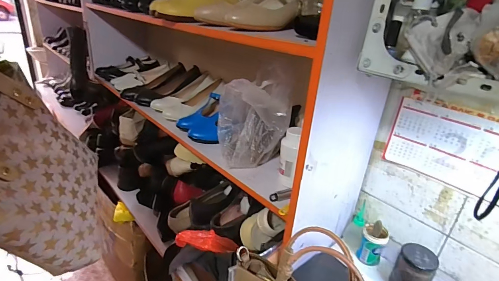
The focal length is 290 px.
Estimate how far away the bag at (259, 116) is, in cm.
70.1
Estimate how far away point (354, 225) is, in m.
0.683
